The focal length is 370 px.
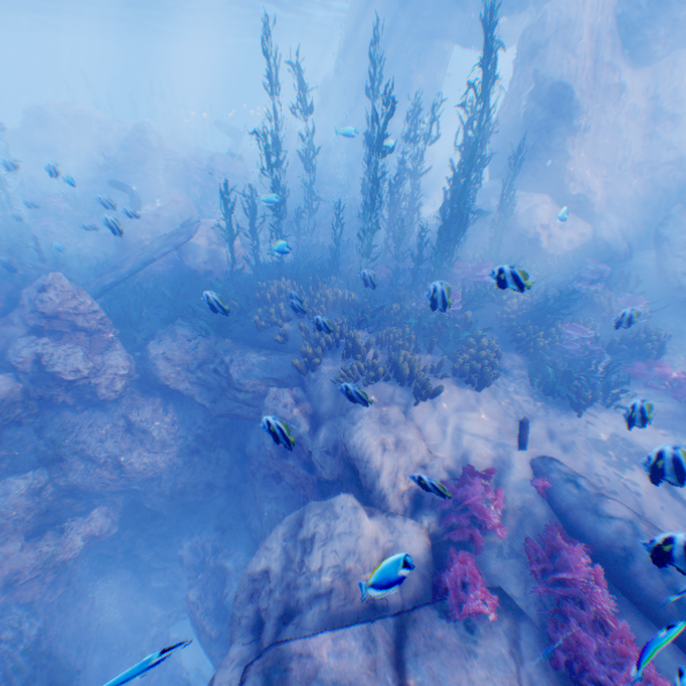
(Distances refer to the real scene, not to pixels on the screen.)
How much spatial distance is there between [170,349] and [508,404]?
9769 mm

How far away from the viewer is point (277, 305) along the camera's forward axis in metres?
12.4

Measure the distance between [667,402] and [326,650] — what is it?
35.1 ft

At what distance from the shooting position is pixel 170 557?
13.4 metres

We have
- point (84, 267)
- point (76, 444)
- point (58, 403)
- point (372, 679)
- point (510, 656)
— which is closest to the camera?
point (372, 679)

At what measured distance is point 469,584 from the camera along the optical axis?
572cm

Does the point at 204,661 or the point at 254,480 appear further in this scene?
the point at 204,661

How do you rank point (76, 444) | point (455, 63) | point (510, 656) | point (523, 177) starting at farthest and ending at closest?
point (455, 63)
point (523, 177)
point (76, 444)
point (510, 656)

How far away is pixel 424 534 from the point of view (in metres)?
6.52

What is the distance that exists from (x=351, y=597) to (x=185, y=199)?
19.9 metres

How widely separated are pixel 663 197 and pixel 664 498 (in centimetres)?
1549

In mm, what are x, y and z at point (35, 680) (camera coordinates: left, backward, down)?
(7353, -8741, 8073)

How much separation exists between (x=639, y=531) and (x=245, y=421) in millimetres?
9875

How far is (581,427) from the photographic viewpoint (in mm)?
9171

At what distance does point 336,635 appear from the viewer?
4.80 meters

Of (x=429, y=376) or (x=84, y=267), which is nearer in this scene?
(x=429, y=376)

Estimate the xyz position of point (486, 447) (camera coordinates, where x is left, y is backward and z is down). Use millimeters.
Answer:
(-3201, -8194, 2331)

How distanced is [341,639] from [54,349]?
9058mm

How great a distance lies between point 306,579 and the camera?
620 centimetres

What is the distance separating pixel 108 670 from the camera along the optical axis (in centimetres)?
1206

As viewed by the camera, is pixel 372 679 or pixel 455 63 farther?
pixel 455 63

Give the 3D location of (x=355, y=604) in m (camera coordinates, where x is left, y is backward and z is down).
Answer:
(-0.19, -5.74, 4.11)

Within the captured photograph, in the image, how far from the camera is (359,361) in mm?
9299
